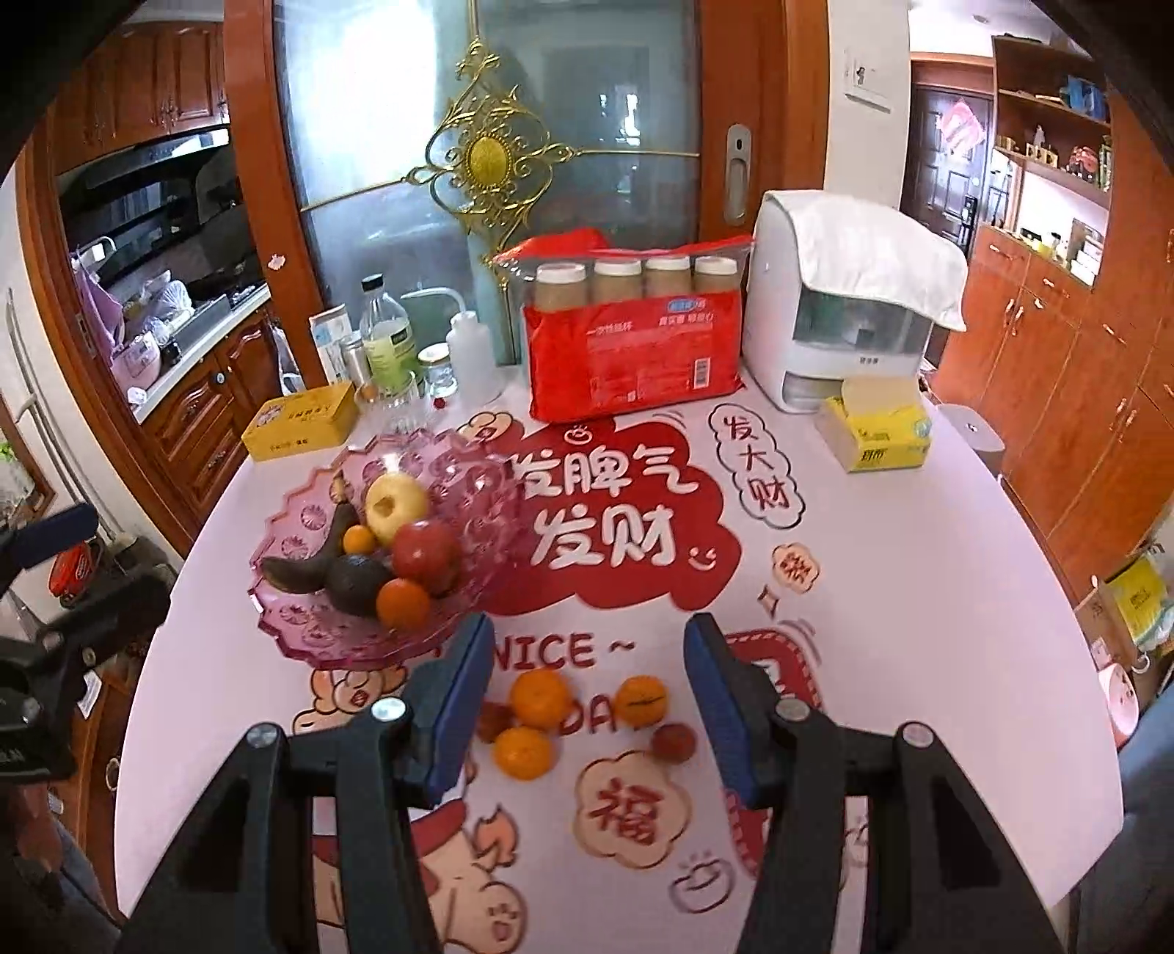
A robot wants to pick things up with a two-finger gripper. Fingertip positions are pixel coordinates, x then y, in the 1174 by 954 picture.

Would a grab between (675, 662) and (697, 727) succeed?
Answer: No

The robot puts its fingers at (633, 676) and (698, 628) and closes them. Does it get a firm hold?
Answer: No

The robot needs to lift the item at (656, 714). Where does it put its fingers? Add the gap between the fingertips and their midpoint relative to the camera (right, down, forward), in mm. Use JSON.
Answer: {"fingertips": [[602, 699], [680, 713]], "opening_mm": 61, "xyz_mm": [39, 151, 311]}

